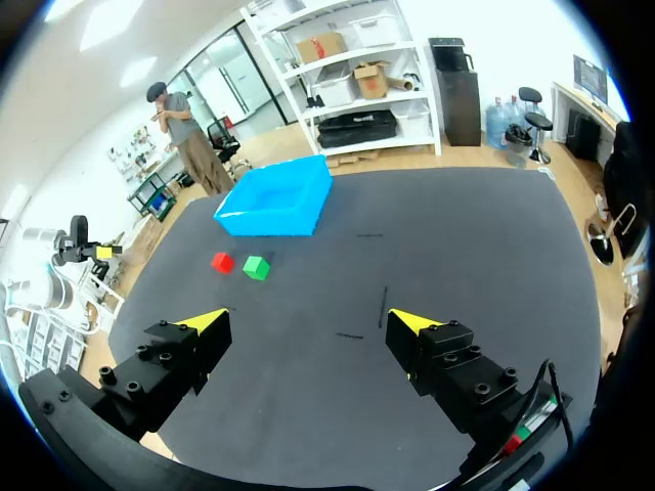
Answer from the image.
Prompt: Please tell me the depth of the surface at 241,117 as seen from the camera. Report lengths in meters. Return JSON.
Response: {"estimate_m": 3.474}

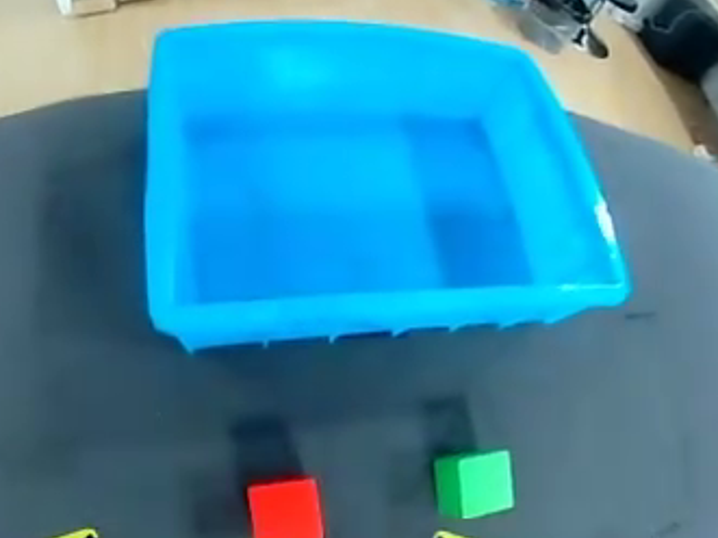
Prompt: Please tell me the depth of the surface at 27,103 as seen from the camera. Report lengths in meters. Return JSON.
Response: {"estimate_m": 1.040}

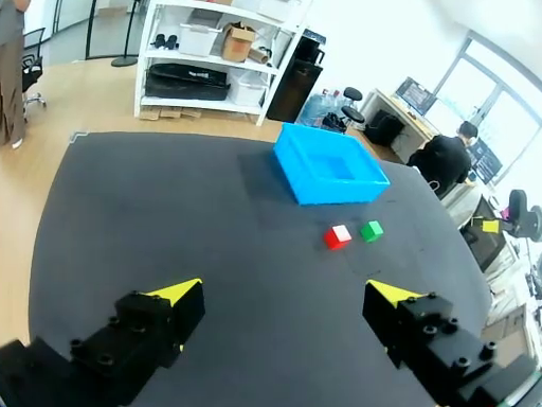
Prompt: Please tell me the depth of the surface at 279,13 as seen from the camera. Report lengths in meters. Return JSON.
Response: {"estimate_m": 1.155}

